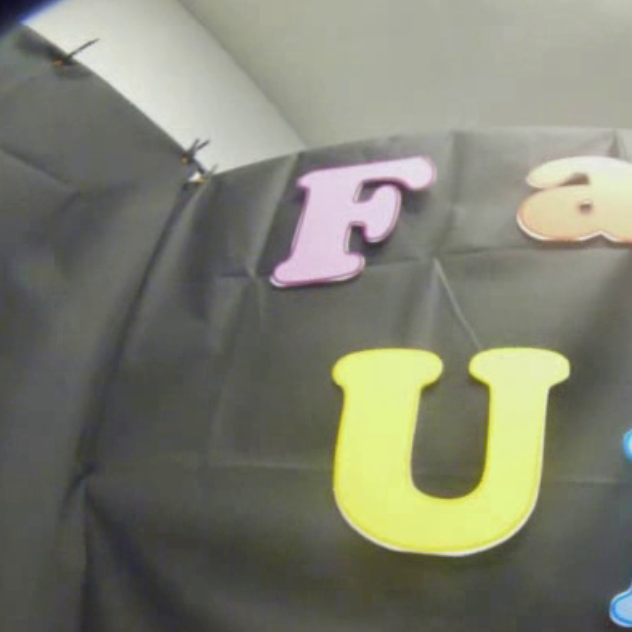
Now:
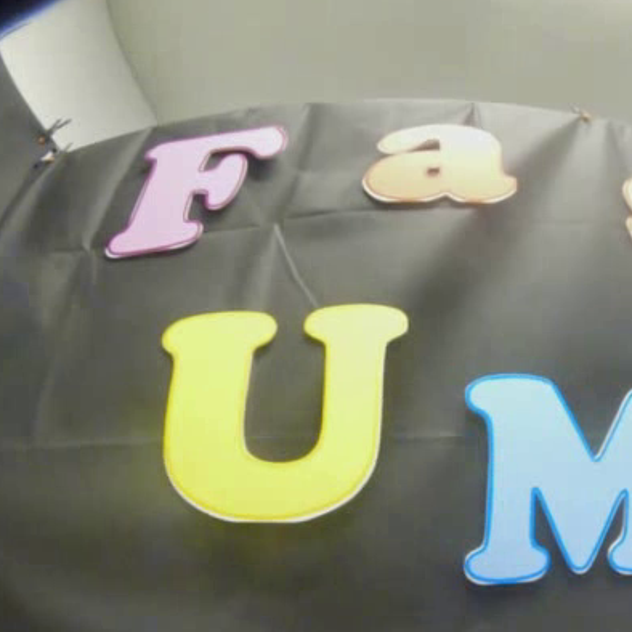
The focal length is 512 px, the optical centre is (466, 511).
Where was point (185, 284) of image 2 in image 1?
[351, 317]
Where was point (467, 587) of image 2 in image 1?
[611, 628]
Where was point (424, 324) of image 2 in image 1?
[585, 369]
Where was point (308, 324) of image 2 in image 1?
[473, 365]
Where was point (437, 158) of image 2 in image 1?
[587, 193]
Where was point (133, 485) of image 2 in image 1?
[301, 507]
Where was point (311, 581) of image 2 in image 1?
[465, 610]
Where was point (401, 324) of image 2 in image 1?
[564, 370]
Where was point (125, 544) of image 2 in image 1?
[290, 562]
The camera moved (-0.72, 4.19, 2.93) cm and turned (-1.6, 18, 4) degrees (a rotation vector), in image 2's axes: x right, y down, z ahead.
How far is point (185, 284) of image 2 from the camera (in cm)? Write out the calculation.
Same point in image 1: (351, 317)
Lens distortion: too large to triangulate
Estimated depth ≈ 61.2 cm
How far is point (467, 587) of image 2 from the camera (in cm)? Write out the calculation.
Same point in image 1: (611, 628)
Lens distortion: too large to triangulate
Estimated depth ≈ 68.4 cm
